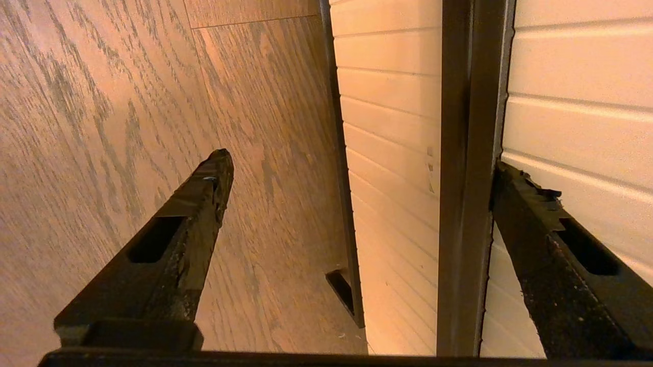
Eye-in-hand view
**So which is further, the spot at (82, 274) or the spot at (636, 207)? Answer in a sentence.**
As for the spot at (82, 274) and the spot at (636, 207), the farther away is the spot at (82, 274).

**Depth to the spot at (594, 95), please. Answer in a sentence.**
From the look of it, the spot at (594, 95) is 10cm from the camera.

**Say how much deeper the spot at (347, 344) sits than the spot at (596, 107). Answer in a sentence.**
Relative to the camera, the spot at (347, 344) is deeper than the spot at (596, 107) by 49cm.

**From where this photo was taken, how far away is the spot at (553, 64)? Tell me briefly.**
The spot at (553, 64) lies at roughly 10cm from the camera.

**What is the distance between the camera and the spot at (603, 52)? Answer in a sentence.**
Seen from the camera, the spot at (603, 52) lies at a depth of 9cm.

